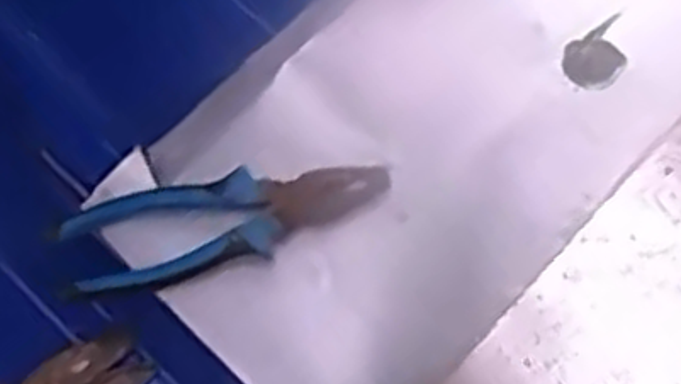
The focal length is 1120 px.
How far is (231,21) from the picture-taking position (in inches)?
28.44

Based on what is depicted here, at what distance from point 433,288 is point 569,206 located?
0.09m

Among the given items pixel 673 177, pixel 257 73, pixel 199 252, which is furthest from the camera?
pixel 257 73

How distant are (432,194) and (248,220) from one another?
107 millimetres

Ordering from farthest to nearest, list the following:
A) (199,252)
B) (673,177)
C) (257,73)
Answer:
(257,73) → (199,252) → (673,177)

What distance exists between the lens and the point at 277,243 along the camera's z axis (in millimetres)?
642

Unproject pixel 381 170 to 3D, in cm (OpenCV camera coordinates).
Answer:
(2.3, -1.2, 63.4)

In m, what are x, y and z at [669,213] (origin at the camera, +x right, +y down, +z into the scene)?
(0.100, 0.006, 0.340)

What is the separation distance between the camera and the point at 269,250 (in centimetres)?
64.0

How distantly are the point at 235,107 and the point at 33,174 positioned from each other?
133 millimetres

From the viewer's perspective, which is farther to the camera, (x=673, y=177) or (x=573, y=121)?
(x=573, y=121)

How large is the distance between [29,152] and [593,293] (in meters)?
0.45

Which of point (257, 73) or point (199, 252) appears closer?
point (199, 252)

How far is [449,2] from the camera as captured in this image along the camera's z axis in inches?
27.19

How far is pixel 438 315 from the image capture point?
0.64 m

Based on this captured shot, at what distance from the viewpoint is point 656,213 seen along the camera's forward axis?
1.116ft

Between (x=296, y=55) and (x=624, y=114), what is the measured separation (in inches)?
7.86

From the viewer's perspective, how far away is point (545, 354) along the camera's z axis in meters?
0.34

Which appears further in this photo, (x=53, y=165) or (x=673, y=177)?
(x=53, y=165)

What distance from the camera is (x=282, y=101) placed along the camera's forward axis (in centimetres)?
66.4

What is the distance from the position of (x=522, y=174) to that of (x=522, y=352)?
313 mm

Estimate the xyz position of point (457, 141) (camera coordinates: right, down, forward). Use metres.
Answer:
(0.069, -0.029, 0.656)

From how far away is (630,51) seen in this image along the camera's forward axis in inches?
25.97
